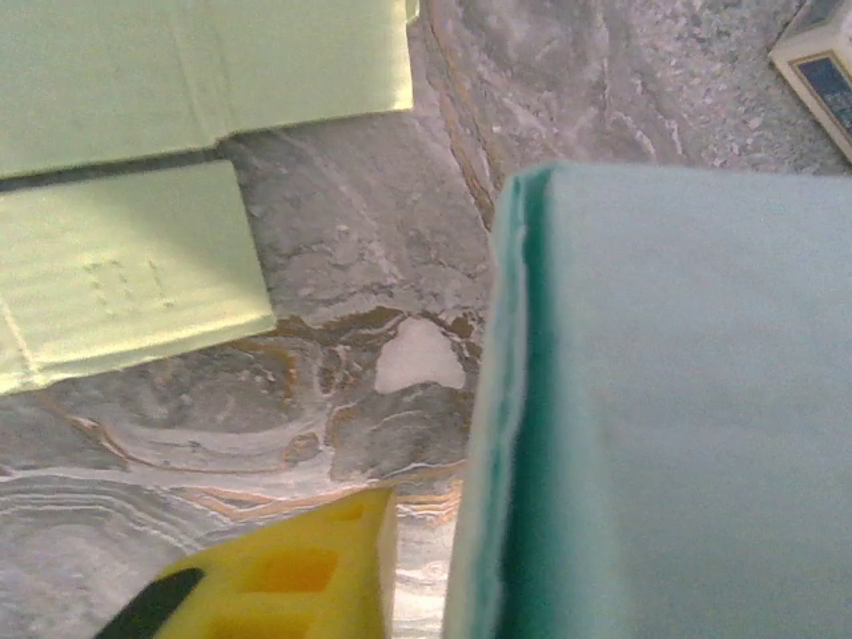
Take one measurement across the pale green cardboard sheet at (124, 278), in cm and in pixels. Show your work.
Real span ≈ 3.5 cm
Opposite edges: (108, 178), (138, 362)
Apparent span = √((138 − 108)² + (362 − 178)²) = 186 px
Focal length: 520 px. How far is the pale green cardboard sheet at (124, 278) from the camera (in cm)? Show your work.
Depth = focal length × real span ÷ apparent span = 520 × 3.5 ÷ 186 = 9.8 cm
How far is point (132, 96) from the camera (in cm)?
8.6
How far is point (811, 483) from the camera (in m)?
0.108
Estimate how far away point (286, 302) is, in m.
0.109
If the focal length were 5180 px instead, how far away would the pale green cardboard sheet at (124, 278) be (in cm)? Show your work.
Depth = focal length × real span ÷ apparent span = 5180 × 3.5 ÷ 186 = 97.5 cm
